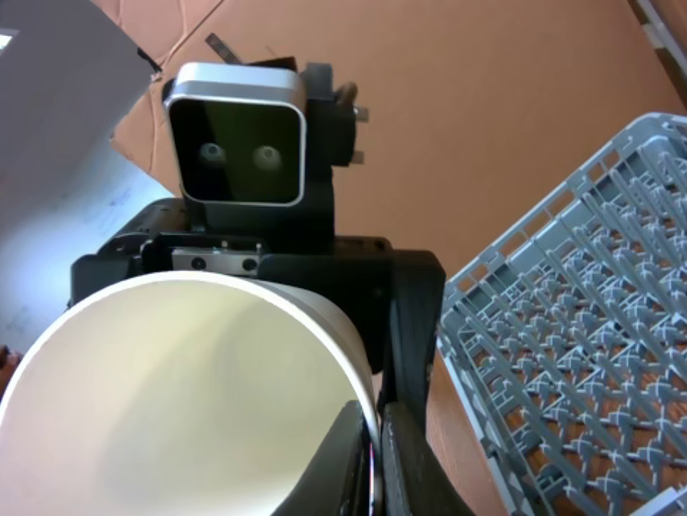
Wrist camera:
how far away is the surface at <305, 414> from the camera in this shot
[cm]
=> 13.0 cm
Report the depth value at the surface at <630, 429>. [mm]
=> 489 mm
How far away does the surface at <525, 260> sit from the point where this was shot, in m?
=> 0.776 m
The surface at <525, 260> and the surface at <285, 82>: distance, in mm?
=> 712 mm
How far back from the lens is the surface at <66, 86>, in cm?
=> 380.2 cm
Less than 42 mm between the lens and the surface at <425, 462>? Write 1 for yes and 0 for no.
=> 0
